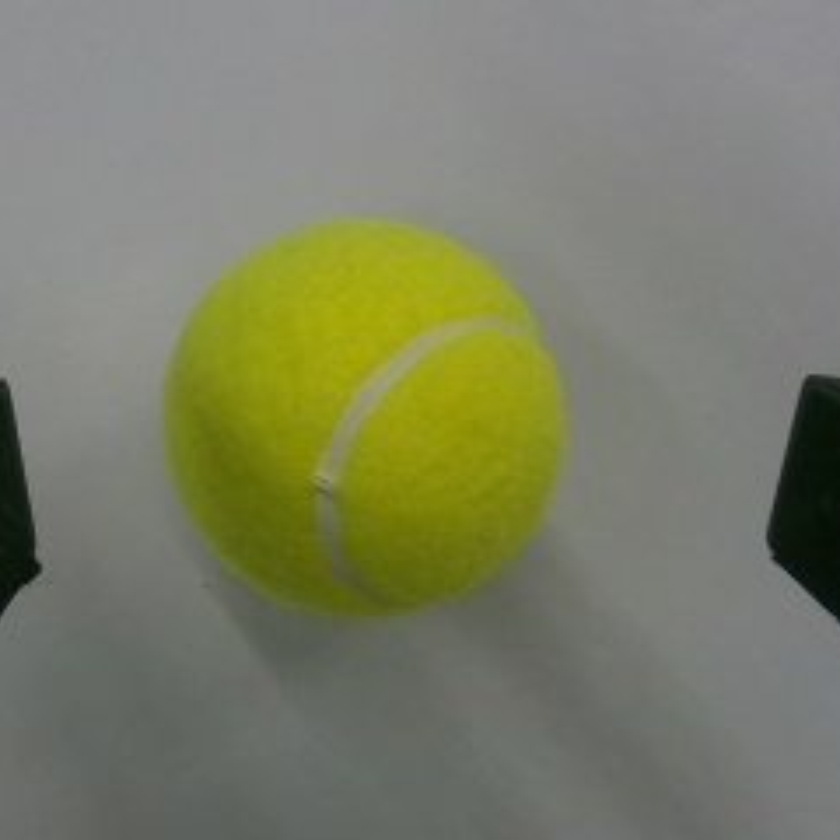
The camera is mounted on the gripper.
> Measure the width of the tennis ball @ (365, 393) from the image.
~6 cm
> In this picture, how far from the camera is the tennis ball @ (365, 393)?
~10 cm
